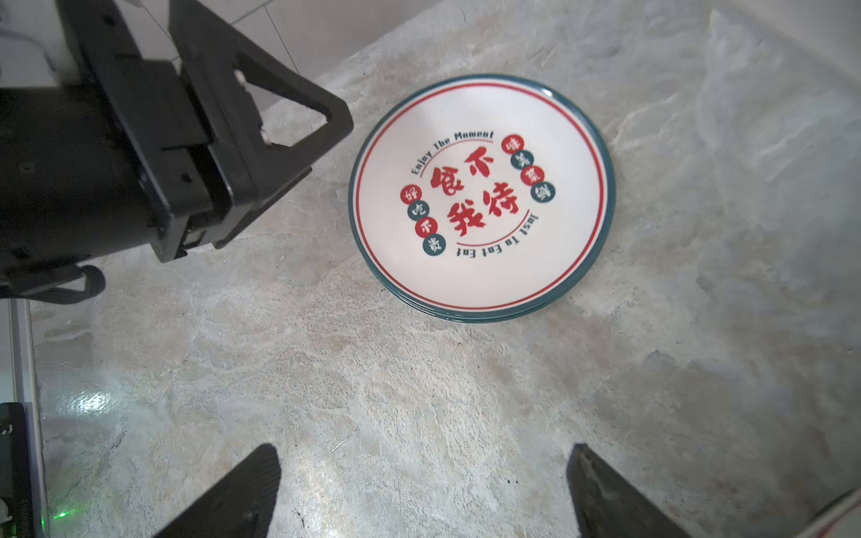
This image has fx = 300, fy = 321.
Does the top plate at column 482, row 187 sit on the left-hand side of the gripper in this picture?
no
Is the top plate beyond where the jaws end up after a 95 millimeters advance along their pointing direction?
yes
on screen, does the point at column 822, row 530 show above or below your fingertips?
below
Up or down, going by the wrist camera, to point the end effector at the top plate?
up
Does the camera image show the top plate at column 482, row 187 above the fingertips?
yes
